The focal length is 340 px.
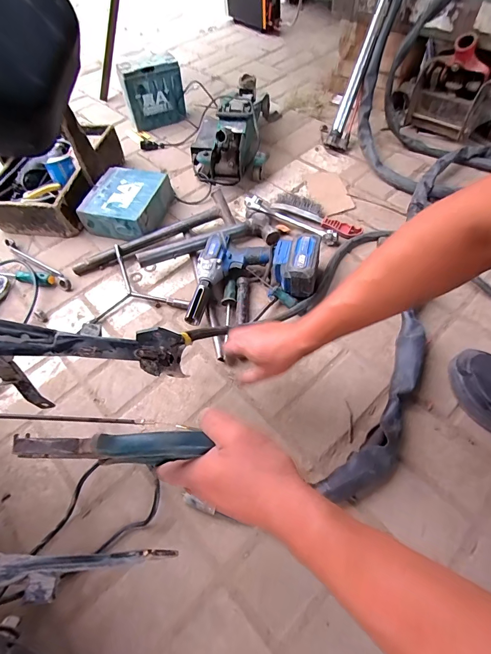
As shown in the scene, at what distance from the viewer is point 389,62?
3.297 ft

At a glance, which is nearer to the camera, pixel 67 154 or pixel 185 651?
pixel 185 651

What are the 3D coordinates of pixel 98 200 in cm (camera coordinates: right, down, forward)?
(-34.5, -29.8, 81.1)

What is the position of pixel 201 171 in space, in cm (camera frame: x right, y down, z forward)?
(-11.9, -41.8, 92.7)

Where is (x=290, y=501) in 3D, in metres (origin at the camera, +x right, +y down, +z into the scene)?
(0.032, 0.124, 0.244)

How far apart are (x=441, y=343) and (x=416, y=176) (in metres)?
0.54

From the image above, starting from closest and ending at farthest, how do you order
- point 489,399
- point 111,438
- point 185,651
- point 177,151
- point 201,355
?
point 111,438 < point 185,651 < point 489,399 < point 201,355 < point 177,151

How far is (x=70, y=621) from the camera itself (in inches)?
17.74

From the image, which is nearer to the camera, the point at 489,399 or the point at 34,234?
the point at 489,399

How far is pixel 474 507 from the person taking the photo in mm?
485

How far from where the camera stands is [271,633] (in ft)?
1.40

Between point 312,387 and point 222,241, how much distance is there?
0.34 metres

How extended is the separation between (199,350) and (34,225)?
1.808ft

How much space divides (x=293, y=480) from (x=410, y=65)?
1288 mm

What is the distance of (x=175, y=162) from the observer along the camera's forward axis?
40.03 inches

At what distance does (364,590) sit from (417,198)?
79.5cm

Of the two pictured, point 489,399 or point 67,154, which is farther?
point 67,154

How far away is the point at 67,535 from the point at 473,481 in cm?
59.5

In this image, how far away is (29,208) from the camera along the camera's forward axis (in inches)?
31.13

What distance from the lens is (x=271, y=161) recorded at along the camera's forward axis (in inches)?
39.69

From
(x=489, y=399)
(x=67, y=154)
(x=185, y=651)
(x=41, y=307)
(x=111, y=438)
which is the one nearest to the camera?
(x=111, y=438)

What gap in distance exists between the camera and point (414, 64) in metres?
1.04

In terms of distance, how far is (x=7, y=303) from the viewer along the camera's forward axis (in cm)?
74.9
